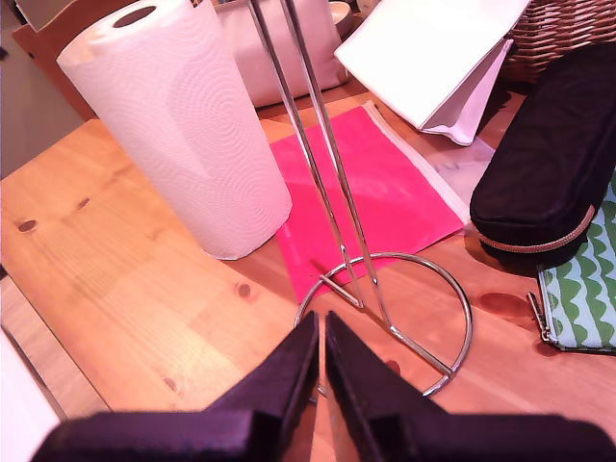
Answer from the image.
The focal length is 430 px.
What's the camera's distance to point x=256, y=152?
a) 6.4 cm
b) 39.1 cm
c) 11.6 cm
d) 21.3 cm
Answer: b
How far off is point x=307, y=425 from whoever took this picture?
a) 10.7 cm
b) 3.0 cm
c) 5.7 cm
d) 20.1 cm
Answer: a
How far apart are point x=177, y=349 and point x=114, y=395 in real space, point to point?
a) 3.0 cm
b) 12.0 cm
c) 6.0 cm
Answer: c
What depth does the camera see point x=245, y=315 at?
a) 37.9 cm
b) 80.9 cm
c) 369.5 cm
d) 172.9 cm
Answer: a
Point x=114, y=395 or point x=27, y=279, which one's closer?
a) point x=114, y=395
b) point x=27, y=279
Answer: a
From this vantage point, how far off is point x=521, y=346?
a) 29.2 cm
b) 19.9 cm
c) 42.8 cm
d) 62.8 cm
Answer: a
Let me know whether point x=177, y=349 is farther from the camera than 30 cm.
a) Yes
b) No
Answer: a
